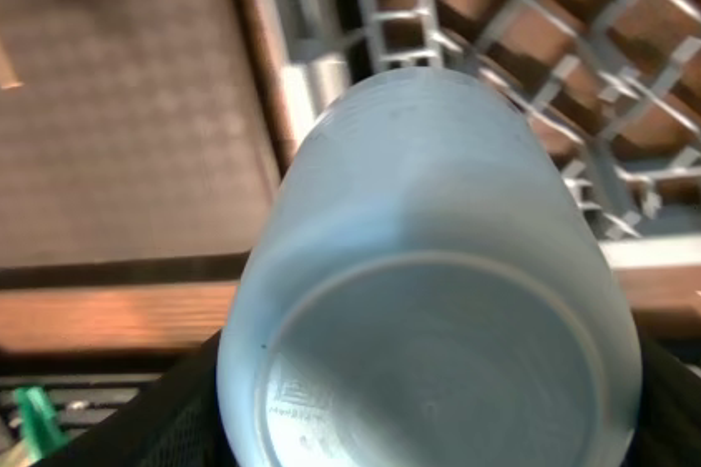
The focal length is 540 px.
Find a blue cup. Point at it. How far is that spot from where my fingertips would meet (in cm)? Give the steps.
Where the fingertips would meet: pixel (407, 368), depth ≈ 9.5 cm
Blue cup: pixel (422, 288), depth ≈ 6.9 cm
Forward = object depth - fingertip depth = 6.9 - 9.5 = -2.6 cm
Right of the fingertips ≈ 0.2 cm
Down from the fingertips ≈ -2.0 cm
Total distance = √(forward² + right² + down²) = √((-2.6)² + 0.2² + (-2.0)²) = 3.3 cm
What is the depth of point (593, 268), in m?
0.08
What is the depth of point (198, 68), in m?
0.30
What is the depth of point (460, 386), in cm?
7.1
